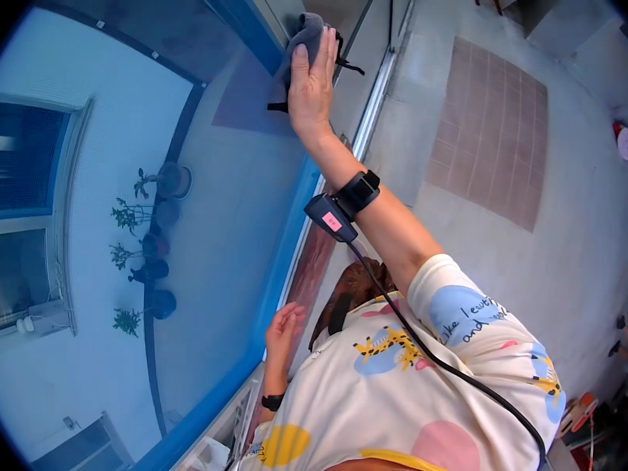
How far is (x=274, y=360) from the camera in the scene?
0.409m

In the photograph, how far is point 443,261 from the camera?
0.259 meters

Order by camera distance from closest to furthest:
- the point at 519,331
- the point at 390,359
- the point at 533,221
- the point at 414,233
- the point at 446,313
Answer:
the point at 519,331 → the point at 446,313 → the point at 390,359 → the point at 414,233 → the point at 533,221

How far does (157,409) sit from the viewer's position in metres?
1.655

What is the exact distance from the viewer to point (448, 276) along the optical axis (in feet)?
0.792

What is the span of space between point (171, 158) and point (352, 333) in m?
1.539

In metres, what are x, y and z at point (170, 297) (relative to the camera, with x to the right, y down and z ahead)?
(-1.068, 0.457, 1.529)

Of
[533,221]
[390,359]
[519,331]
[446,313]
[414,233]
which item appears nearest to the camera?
[519,331]

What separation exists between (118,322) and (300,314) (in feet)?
4.895

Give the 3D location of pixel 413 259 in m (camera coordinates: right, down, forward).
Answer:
(0.127, 0.030, 0.291)

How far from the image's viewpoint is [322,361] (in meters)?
0.303

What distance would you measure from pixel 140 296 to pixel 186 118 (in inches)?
51.44

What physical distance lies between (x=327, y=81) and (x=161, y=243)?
159.9 cm

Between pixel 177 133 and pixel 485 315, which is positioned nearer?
pixel 485 315

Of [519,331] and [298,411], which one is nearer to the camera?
[519,331]

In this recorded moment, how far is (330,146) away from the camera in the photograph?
10.50 inches

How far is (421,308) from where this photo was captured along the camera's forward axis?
0.254 metres

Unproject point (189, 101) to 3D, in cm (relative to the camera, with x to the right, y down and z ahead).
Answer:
(-84.2, -89.5, 128.1)

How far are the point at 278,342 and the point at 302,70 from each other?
0.442 m

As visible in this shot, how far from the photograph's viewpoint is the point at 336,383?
247mm

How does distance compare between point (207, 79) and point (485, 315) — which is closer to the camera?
point (485, 315)

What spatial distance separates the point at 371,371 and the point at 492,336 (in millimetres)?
138

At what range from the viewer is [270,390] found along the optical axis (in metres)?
0.388
